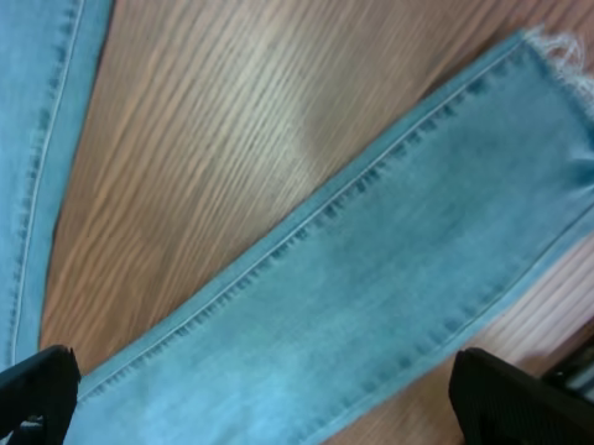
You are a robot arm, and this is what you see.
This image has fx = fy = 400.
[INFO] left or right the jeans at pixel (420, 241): right
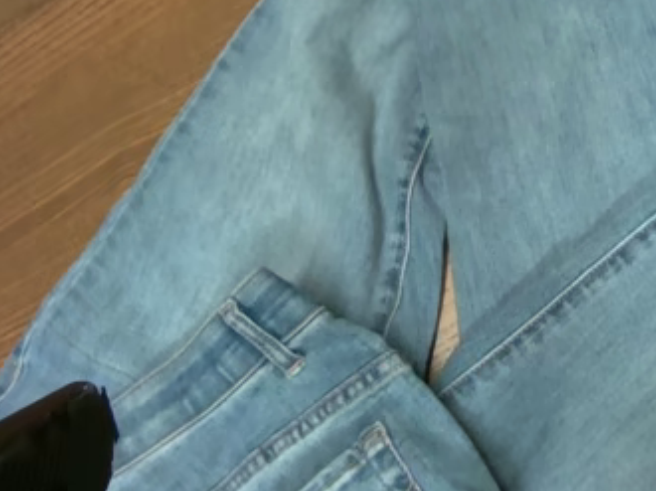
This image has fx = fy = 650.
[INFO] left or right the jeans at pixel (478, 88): right
